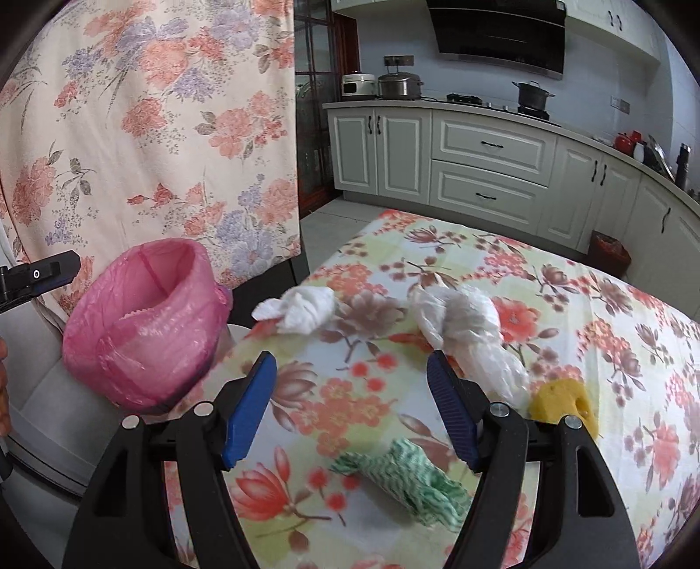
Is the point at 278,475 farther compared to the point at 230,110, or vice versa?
the point at 230,110

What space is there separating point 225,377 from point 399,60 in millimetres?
2357

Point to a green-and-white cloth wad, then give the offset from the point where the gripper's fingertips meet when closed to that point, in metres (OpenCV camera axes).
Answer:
(407, 482), offset (0.034, 0.085, 0.006)

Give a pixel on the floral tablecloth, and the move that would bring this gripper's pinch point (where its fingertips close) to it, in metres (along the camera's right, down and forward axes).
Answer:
(350, 402), offset (-0.002, 0.061, 0.089)

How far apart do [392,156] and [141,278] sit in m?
1.647

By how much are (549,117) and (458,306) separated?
6.071 ft

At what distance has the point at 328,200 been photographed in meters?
2.131

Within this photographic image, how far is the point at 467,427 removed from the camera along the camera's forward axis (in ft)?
0.225

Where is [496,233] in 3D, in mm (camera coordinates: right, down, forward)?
(928, -361, 1528)

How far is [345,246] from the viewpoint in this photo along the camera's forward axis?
40.3cm

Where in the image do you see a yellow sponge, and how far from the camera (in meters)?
(565, 398), 0.157 meters

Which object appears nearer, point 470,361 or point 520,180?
point 470,361

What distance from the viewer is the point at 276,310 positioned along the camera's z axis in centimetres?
26.6

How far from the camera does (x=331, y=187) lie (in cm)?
215.5

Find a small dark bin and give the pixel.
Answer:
[610, 254]

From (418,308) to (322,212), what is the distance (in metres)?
1.849

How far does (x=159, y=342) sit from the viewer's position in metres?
0.198

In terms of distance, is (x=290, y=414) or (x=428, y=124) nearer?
(x=290, y=414)

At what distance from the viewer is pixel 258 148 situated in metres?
0.531

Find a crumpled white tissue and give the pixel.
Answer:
[302, 310]

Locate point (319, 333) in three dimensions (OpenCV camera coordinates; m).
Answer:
(-0.034, 0.047, 0.281)

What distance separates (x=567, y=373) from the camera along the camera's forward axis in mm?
203

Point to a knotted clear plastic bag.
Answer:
[464,328]
